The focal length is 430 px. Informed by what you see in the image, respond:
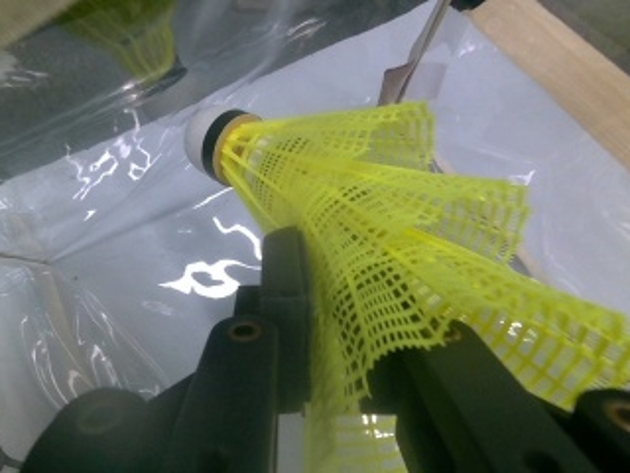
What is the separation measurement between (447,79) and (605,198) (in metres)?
0.13

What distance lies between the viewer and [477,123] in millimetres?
301

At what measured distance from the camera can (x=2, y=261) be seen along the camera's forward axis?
0.743 ft

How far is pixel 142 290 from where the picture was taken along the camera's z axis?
0.23 metres

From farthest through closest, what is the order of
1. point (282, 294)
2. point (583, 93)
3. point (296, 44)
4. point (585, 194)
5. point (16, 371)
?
point (583, 93)
point (296, 44)
point (585, 194)
point (16, 371)
point (282, 294)

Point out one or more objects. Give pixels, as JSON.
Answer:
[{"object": "clear plastic bag", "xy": [109, 198]}, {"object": "yellow shuttlecock", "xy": [375, 207]}]

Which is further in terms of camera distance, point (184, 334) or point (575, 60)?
point (575, 60)

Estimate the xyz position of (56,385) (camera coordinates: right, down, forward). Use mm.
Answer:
(-130, 75, 204)

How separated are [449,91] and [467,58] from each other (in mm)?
39

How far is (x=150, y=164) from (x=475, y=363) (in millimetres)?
243

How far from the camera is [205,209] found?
25.3 centimetres

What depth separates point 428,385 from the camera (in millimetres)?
63

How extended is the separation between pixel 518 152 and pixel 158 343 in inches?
10.02

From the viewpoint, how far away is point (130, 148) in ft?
0.87

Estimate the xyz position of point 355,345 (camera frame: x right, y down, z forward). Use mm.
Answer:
(7, 19, 77)

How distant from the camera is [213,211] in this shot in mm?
253

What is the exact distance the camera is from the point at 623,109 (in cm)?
34.6

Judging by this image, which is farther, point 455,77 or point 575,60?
point 575,60
